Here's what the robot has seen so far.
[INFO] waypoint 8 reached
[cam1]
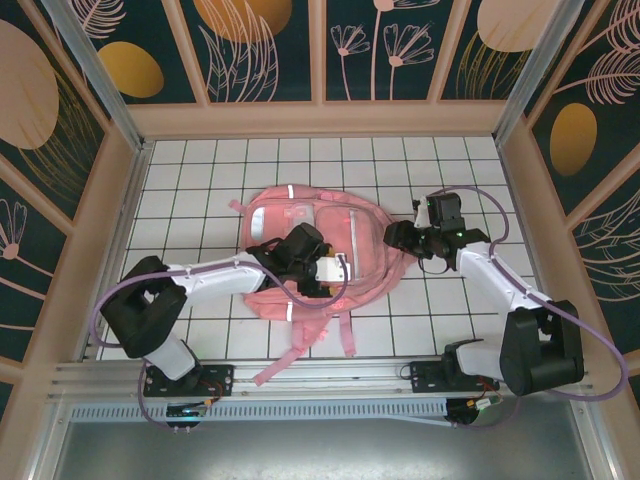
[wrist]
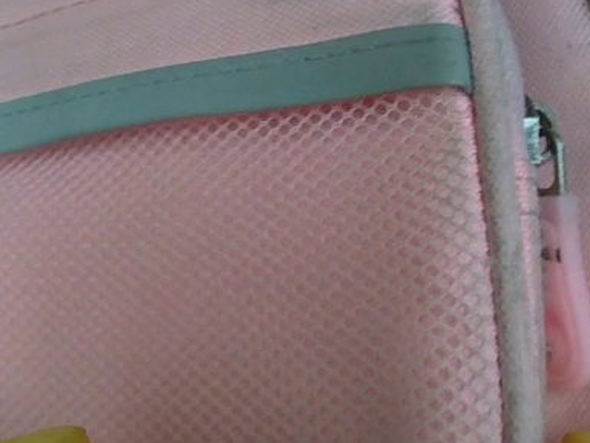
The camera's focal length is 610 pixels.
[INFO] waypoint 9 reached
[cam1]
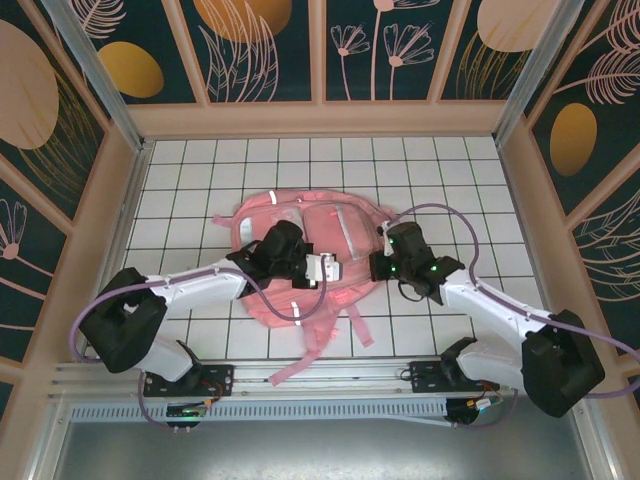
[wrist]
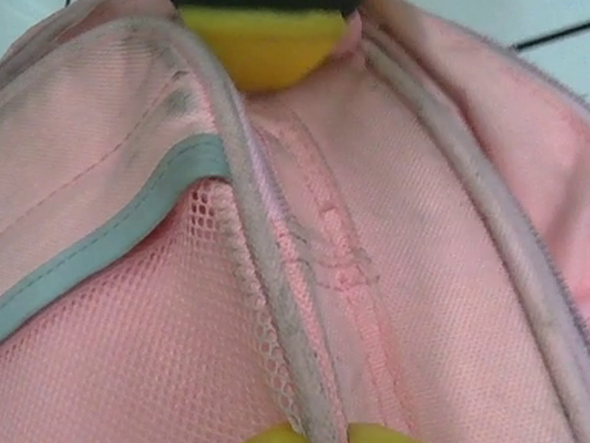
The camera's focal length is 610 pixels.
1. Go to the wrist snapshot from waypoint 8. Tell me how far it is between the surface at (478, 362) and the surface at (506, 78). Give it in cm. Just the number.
4.1
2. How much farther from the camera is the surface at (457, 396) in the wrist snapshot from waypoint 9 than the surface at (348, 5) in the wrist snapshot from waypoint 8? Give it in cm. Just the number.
2.2
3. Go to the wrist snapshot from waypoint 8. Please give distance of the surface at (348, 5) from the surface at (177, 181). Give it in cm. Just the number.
4.1
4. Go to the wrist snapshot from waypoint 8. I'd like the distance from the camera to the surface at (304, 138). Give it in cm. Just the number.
9.8
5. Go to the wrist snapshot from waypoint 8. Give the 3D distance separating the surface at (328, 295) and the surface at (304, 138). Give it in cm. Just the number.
2.6
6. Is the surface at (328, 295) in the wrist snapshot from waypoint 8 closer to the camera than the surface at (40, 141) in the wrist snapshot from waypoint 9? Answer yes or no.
Yes.
